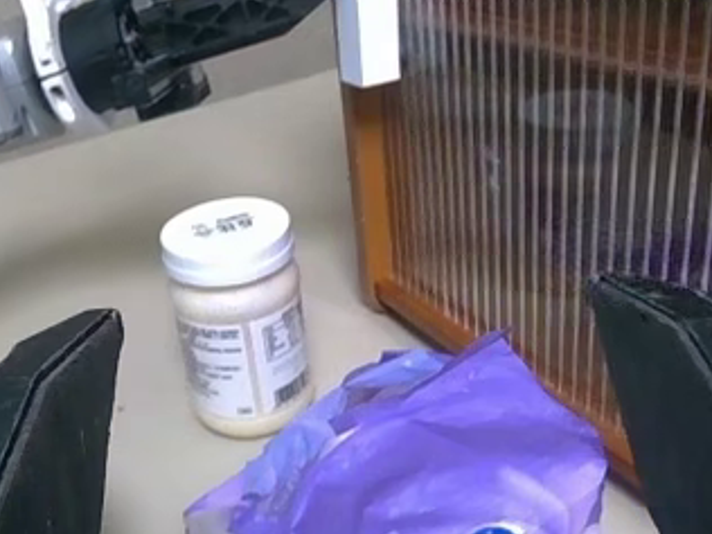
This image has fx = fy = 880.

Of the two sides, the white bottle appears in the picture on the left.
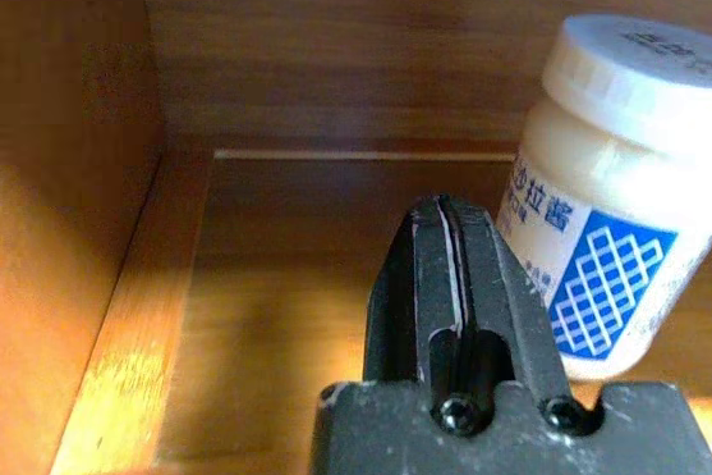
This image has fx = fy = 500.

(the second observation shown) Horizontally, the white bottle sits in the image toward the right.
